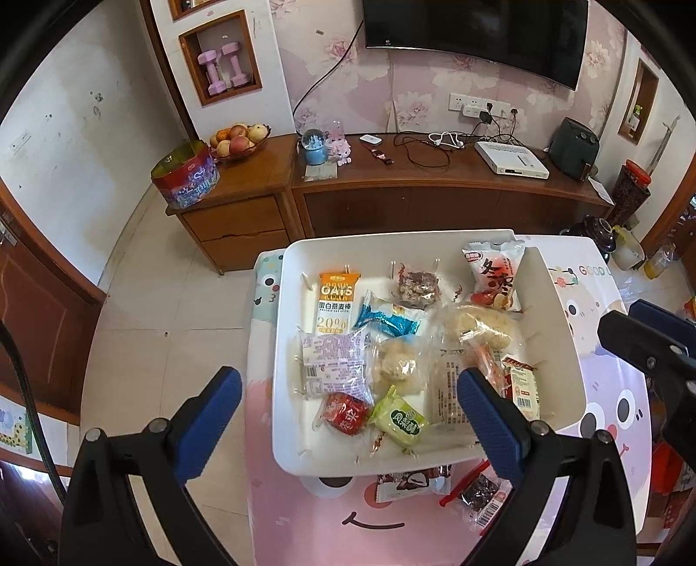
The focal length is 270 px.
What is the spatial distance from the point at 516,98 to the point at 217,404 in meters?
1.548

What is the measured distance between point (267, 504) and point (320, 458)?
0.095 m

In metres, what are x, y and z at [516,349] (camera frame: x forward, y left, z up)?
(0.299, -0.227, -0.072)

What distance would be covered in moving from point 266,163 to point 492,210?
989mm

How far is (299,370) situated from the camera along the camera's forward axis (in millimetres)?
289

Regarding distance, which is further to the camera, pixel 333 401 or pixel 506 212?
pixel 506 212

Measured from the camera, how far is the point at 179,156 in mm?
801

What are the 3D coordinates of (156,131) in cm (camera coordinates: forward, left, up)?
(161.8, 170.9, 147.8)

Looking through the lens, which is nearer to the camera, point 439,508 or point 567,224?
point 439,508

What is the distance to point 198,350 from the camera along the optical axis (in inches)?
41.09

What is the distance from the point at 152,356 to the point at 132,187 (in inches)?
57.30

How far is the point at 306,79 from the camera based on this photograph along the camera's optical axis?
34.21 inches

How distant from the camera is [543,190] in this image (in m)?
0.896

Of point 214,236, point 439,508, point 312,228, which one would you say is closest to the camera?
point 439,508

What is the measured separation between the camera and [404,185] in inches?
37.30

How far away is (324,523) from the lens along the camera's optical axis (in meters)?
0.220

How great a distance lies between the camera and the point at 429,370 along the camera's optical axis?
268 millimetres

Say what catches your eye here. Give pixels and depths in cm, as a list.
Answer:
- red pack (346, 414): 25.4 cm
